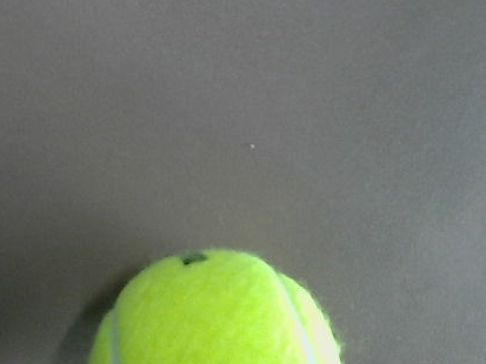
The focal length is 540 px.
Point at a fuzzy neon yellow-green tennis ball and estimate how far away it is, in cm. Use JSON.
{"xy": [210, 324], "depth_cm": 12.9}
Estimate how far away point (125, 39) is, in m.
0.175
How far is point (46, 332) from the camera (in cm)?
17.5
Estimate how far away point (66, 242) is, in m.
0.175
